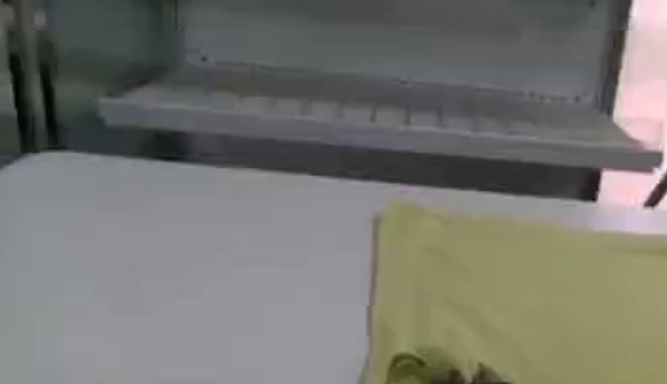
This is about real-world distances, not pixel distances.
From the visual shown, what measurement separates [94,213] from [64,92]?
57.4cm

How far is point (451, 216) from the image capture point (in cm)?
48.5

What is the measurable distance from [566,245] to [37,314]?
0.336 meters

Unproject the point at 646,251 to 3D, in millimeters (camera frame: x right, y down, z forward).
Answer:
(233, 43, 440)

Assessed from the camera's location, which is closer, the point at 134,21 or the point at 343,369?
the point at 343,369

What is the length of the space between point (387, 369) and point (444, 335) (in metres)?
0.049

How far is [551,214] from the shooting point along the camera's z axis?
0.508m

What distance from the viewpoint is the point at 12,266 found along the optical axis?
1.242 ft

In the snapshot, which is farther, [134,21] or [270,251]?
[134,21]

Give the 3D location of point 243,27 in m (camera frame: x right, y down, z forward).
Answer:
(-0.175, -0.331, 1.351)

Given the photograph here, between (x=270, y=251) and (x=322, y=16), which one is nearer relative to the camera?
(x=270, y=251)

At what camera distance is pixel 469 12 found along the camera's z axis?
129.4 cm

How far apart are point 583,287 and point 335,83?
96.1cm

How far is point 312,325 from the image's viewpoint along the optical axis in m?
0.328

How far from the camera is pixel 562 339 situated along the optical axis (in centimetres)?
32.2

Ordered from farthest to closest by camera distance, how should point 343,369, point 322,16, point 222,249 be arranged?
point 322,16 > point 222,249 > point 343,369

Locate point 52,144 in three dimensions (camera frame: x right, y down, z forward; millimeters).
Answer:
(-391, -65, 970)

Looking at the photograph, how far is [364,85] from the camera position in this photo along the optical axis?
1.292 metres

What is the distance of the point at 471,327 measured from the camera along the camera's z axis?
33.1 cm

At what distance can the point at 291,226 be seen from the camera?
0.452m

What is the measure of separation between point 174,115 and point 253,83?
241 mm

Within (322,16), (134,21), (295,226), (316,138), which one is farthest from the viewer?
(322,16)

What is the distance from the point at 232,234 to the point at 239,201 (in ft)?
0.208
